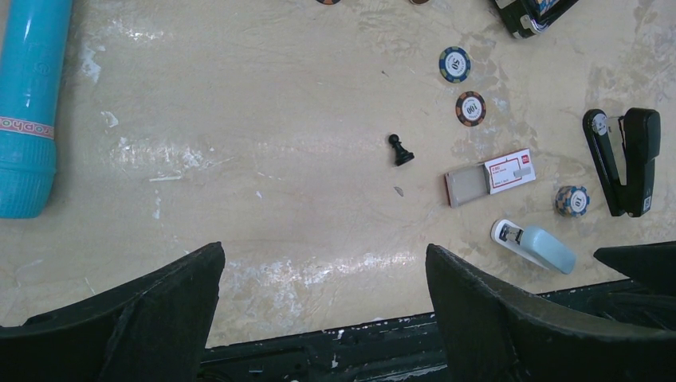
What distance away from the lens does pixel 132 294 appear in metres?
0.09

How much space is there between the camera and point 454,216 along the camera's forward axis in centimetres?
39.3

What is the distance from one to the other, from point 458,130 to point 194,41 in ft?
0.93

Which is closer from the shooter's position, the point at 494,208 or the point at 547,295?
the point at 494,208

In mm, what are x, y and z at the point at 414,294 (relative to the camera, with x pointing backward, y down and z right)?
(-383, 112, 80)

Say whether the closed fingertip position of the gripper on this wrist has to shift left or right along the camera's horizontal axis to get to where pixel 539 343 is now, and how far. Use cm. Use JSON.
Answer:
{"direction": "right", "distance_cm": 4.6}

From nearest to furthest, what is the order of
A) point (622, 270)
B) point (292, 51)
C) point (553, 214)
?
point (292, 51) → point (622, 270) → point (553, 214)

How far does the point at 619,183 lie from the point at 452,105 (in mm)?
267

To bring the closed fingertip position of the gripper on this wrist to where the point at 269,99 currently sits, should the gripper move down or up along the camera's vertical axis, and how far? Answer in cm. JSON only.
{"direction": "up", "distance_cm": 11.3}

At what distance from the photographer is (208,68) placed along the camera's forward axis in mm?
305

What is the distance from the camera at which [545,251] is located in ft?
1.21

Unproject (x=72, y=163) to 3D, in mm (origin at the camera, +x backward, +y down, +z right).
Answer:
(-277, -25, -222)

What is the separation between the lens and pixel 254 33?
1.031 ft

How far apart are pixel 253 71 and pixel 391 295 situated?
26.9 cm

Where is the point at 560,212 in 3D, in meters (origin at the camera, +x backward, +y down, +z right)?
(-0.436, 0.023, 0.279)

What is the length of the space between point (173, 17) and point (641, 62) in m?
0.59

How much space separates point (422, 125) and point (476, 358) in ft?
1.01

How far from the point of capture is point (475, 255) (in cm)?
40.6

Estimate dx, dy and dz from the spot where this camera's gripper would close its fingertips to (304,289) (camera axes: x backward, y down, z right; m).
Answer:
(-0.196, 0.071, -0.031)

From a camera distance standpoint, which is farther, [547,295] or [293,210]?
[547,295]

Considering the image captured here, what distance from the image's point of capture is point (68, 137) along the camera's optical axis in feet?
0.90

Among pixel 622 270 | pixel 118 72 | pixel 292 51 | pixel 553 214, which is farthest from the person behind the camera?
pixel 553 214

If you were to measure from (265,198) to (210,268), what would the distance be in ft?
0.65

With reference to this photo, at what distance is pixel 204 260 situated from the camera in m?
0.12

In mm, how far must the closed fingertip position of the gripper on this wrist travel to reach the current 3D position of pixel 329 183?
200

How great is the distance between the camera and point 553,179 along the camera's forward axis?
1.430 feet

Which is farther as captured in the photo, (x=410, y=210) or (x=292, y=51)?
(x=410, y=210)
